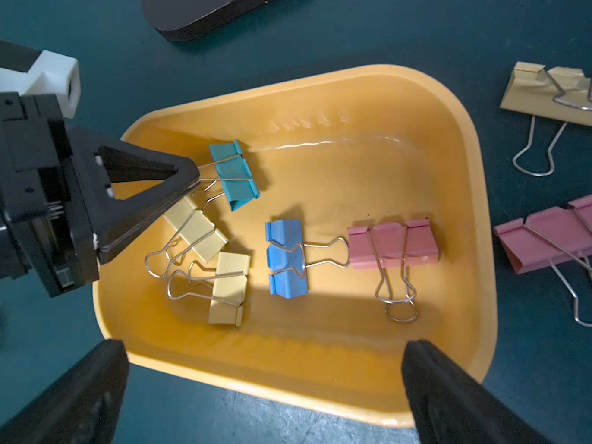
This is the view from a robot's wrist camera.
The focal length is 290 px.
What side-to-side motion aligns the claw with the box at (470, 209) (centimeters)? right 10.0
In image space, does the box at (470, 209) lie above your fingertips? yes
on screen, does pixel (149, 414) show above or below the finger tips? below
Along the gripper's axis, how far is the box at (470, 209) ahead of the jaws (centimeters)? 5.8
